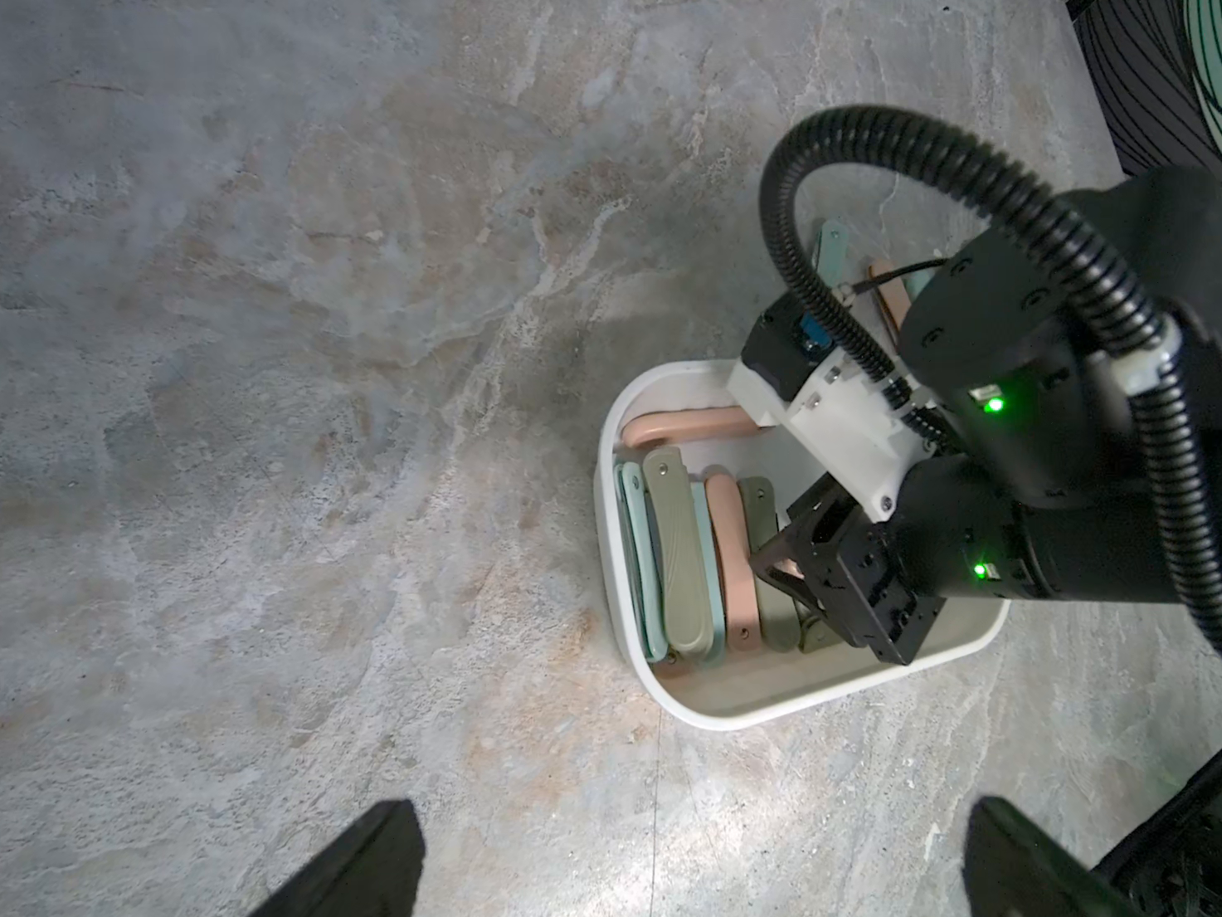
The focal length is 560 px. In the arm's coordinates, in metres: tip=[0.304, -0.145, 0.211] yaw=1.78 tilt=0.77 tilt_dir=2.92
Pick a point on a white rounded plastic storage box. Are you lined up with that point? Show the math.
White rounded plastic storage box: pixel (748, 690)
Spot straight below the gripper: (536, 701)
Gap right in the picture ≈ 0.098 m
Gap up in the picture ≈ 0.005 m
Picture right, in the arm's axes = (cos(yaw), sin(yaw)) = (cos(1.78), sin(1.78)) = (-0.208, 0.978)
Picture up, in the arm's axes = (-sin(yaw), cos(yaw)) = (-0.978, -0.208)
Move = gap right × picture right + gap up × picture up = 0.098 × (-0.208, 0.978) + 0.005 × (-0.978, -0.208) = (-0.025, 0.095) m
Target = tip + move = (0.304, -0.145) + (-0.025, 0.095) = (0.279, -0.050) m
Length of the move = √((-0.025)² + 0.095²) = 0.098 m
Lined up (within 0.02 m)? 0.098 ≥ 0.02, so no
